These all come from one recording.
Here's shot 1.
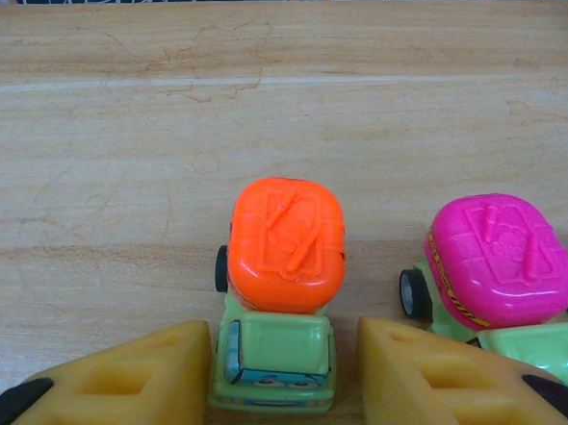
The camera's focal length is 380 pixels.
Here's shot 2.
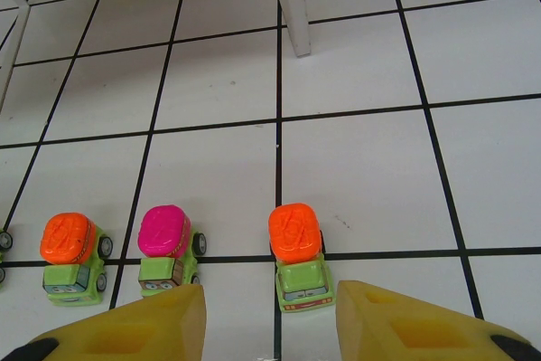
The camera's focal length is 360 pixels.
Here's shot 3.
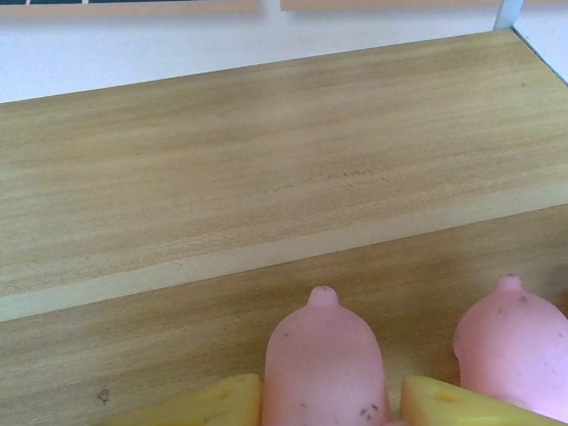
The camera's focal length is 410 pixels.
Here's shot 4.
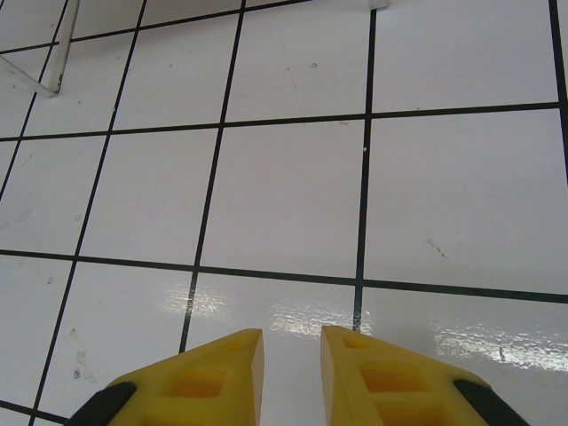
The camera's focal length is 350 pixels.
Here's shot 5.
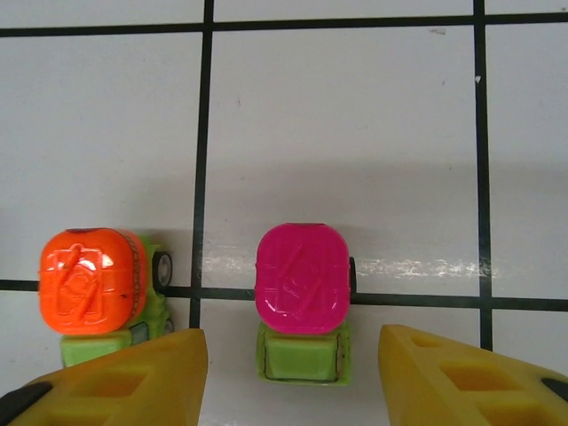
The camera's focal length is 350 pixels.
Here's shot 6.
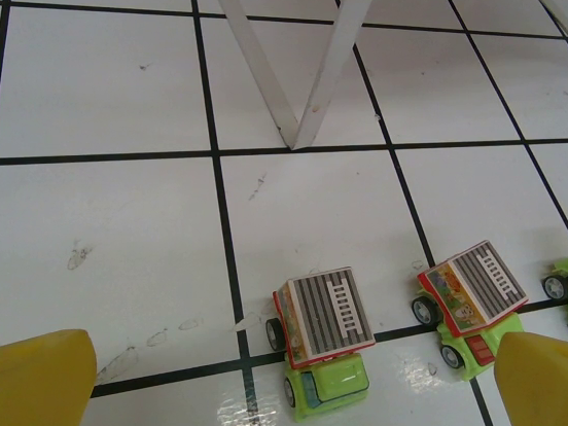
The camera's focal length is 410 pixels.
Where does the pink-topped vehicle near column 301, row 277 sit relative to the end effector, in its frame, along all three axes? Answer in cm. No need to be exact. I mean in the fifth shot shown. 0 right, then 2 up, then 1 forward
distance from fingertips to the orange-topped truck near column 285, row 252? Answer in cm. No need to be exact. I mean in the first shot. 3
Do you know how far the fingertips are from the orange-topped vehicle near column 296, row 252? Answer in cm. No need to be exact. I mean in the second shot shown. 8
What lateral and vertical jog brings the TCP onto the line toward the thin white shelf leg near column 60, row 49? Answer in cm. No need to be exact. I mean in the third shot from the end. 21 left, then 7 up
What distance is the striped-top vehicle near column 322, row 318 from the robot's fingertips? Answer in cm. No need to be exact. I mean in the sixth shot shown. 5
